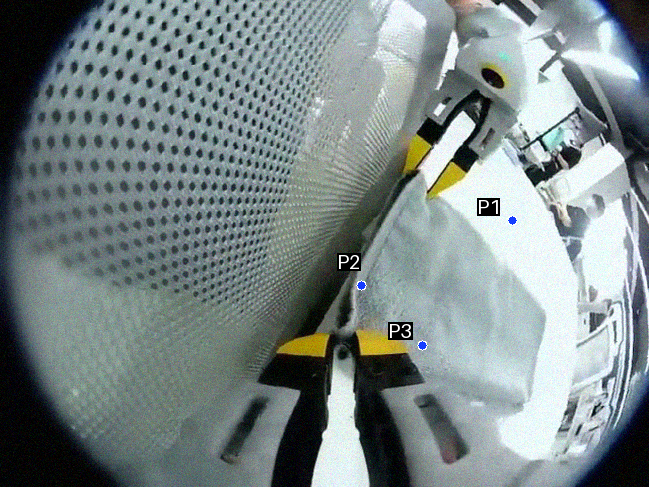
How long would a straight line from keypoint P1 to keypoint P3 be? 13.3 inches
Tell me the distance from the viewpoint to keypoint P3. 5.4 inches
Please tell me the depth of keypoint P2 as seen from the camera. 5.3 inches
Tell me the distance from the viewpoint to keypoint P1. 12.0 inches
